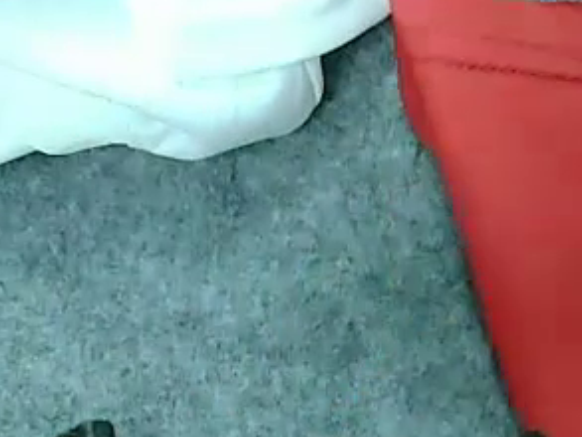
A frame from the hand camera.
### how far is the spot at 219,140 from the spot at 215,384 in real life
6.5 cm

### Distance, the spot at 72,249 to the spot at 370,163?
8.4 cm

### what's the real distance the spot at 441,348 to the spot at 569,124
6.5 cm

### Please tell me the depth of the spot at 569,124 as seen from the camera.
24.4 cm

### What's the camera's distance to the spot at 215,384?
23.9 cm

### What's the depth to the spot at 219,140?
22.3 cm

